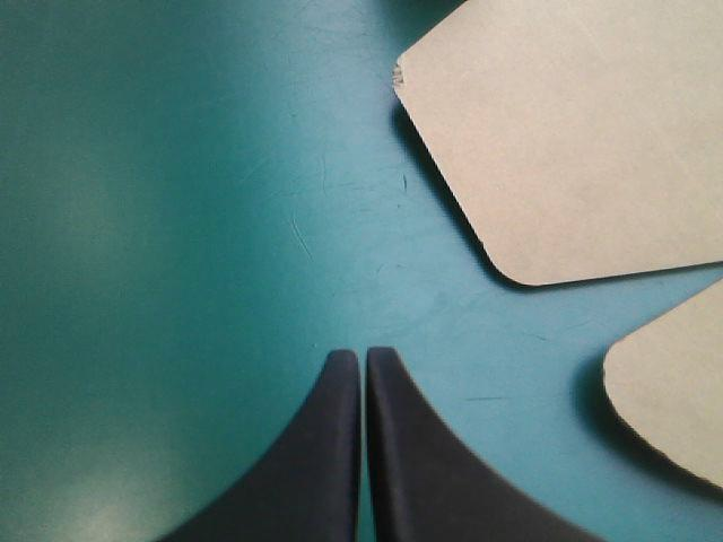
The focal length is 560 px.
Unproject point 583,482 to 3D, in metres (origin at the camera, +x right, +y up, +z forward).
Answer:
(0.081, -0.086, 0.201)

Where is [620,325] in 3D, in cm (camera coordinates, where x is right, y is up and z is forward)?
(10.4, -3.3, 22.2)

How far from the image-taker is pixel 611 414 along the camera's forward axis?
21.0 cm

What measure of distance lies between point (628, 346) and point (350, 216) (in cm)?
12.2

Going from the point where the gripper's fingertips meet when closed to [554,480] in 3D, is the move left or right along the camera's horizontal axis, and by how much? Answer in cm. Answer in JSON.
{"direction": "right", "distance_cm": 6.9}

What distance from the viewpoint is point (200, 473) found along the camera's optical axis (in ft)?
0.67

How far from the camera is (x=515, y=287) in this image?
22.9 centimetres

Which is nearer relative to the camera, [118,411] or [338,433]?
[338,433]

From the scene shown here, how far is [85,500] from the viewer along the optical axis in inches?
7.93

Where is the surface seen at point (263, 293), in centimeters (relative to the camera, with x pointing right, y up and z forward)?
(-3.8, -2.0, 22.9)

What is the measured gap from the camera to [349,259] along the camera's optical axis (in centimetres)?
23.4

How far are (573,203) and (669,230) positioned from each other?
3.9cm

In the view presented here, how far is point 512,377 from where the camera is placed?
0.706 feet

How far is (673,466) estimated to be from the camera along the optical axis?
20.3cm

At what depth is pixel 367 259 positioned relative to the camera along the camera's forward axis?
0.768 ft

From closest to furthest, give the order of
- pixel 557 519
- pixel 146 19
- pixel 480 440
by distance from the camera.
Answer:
1. pixel 557 519
2. pixel 480 440
3. pixel 146 19

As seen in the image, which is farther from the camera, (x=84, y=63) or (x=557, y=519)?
(x=84, y=63)

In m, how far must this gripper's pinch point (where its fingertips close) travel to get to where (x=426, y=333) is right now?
0.10

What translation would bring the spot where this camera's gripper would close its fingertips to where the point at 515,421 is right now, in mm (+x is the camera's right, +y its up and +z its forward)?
(57, -35, 89)

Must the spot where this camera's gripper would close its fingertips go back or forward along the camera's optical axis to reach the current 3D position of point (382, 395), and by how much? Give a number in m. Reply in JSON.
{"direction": "back", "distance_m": 0.026}

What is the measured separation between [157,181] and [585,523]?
8.51 inches

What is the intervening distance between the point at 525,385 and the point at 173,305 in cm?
14.3

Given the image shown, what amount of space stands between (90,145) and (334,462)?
22.9 centimetres

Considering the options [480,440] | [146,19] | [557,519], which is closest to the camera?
[557,519]

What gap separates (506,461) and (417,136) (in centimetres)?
14.2

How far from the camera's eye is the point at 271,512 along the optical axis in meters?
0.06

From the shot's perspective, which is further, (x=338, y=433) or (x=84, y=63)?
(x=84, y=63)
